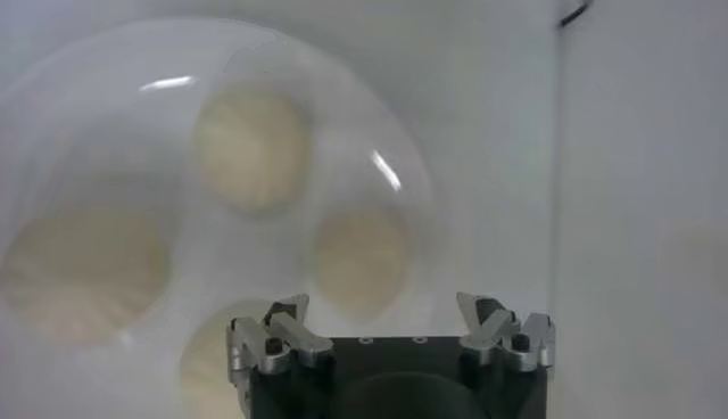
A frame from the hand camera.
measured depth of pixel (x=468, y=182)	39.4 cm.
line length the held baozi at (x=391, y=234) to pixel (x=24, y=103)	Not in view.
depth to the buns at (x=253, y=148)	28.3 cm.
